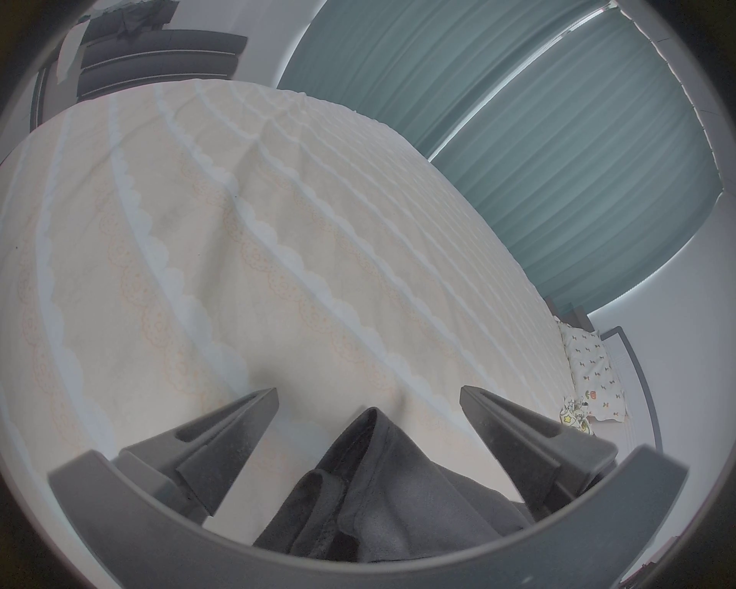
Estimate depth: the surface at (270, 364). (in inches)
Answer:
It's 3.9 inches away.
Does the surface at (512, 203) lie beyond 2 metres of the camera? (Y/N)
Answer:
N
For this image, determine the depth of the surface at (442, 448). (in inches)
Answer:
I'd estimate 5.2 inches.
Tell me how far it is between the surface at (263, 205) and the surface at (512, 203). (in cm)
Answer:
approx 151.6 centimetres
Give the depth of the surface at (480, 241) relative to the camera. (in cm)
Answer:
The camera is 57.3 centimetres from the surface at (480, 241).
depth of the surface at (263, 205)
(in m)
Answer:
Its depth is about 0.149 metres.
